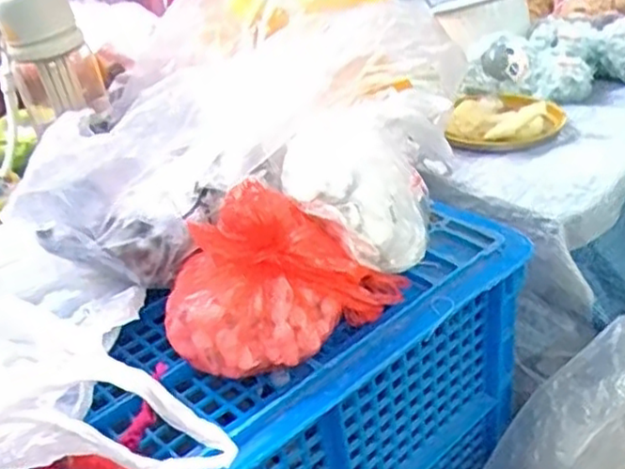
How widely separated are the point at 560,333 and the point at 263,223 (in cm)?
36.5

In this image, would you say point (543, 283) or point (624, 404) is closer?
point (624, 404)

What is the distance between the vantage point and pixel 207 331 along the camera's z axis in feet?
1.541

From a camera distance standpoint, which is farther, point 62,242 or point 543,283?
point 543,283

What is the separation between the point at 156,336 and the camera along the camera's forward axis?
0.568 metres

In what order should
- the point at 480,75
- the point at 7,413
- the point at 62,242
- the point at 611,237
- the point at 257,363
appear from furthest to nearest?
the point at 480,75
the point at 611,237
the point at 62,242
the point at 257,363
the point at 7,413

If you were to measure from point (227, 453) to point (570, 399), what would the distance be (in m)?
0.317

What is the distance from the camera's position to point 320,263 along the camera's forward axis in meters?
0.496

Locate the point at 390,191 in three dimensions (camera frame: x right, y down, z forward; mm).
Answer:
(62, -34, 555)

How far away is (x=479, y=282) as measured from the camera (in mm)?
552

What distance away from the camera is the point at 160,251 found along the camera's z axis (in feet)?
1.787

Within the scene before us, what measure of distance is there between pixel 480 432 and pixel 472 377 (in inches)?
3.20

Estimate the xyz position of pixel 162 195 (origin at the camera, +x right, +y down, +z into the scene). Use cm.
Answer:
(-11.1, -2.8, 51.7)

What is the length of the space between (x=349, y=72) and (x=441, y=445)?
0.327 meters

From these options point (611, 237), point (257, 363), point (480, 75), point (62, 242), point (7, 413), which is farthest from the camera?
point (480, 75)

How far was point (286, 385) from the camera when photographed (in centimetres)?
48.0

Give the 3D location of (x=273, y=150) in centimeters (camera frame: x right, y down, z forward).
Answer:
(-3.1, -6.7, 55.7)

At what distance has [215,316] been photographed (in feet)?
1.537

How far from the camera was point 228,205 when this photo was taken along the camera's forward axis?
48.4 cm

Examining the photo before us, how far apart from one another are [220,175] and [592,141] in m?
0.403

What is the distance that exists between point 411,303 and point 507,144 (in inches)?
10.52

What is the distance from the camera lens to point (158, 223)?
0.537 metres
